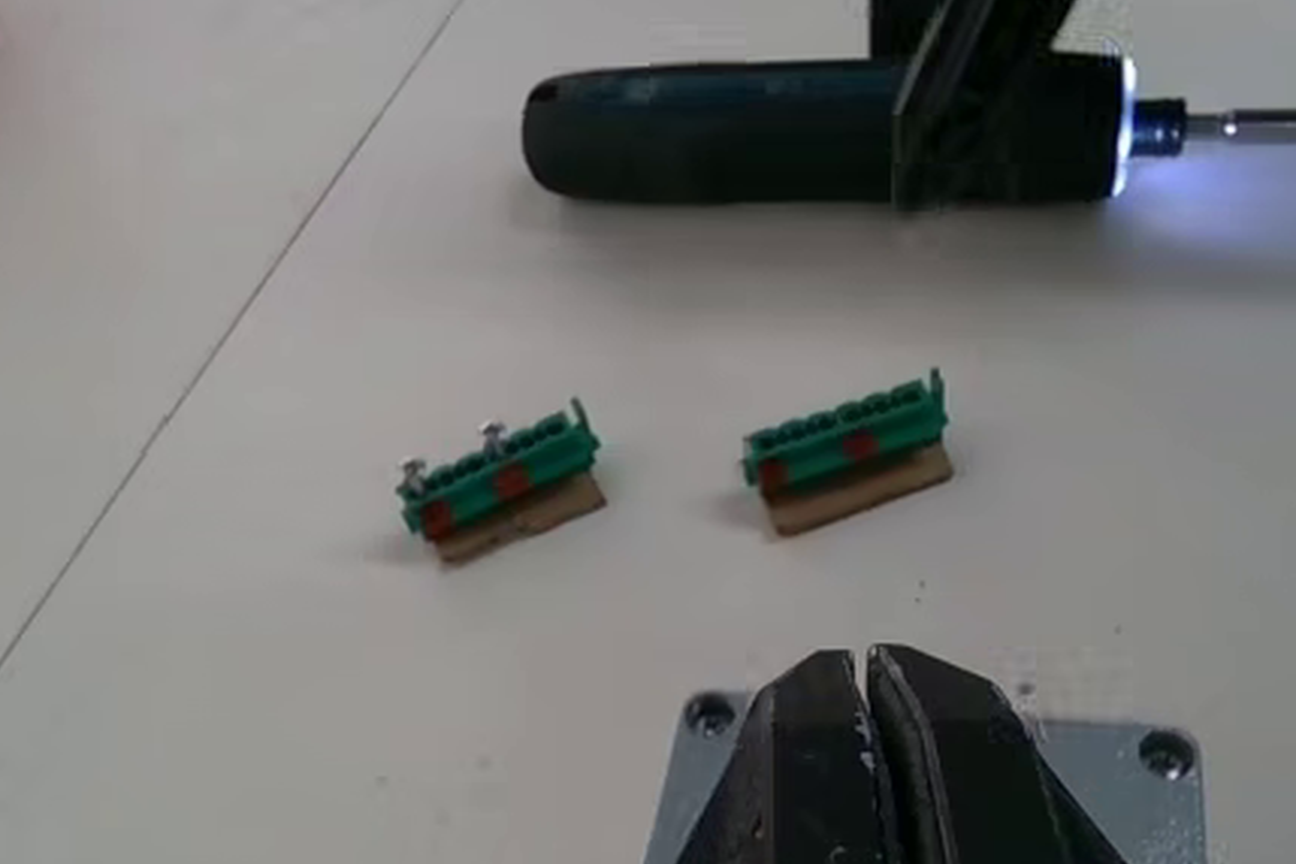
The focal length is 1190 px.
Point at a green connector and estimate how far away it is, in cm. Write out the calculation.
Location: (904, 418)
Edge pixels: (743, 472), (943, 403)
Size in pixels = sqrt((943 - 743)^2 + (472 - 403)^2) = 212 px
Real size ≈ 4.8 cm
Distance from the camera = focal length * real size / size in pixels = 1190 * 4.8 / 212 = 26.9 cm
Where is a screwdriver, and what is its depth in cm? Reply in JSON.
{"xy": [657, 131], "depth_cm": 32.9}
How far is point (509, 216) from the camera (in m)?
0.364
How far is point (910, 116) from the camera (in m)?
0.299
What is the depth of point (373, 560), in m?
0.285
